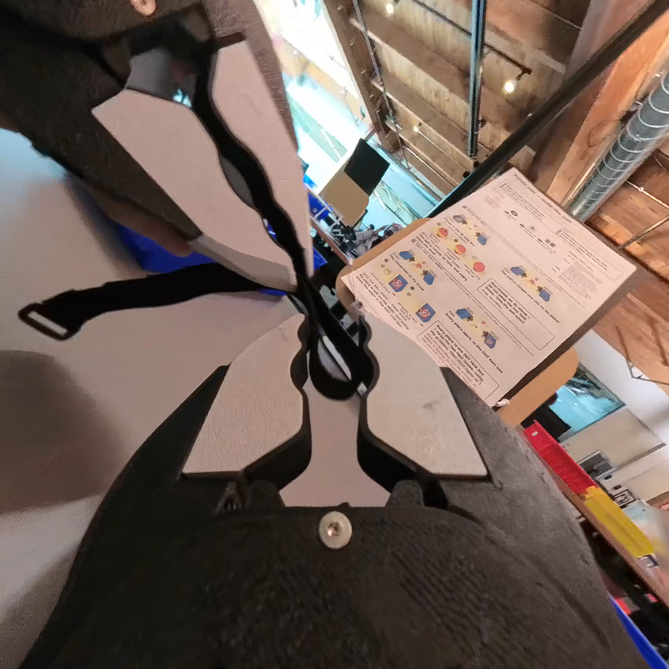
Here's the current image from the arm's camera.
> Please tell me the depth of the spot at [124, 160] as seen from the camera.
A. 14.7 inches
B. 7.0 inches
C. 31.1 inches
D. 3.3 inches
D
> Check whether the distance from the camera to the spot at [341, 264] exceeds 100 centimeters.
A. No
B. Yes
B
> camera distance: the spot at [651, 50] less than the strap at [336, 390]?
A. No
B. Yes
A
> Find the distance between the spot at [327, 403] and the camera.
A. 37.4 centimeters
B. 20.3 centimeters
A
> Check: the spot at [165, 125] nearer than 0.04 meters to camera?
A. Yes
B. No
B
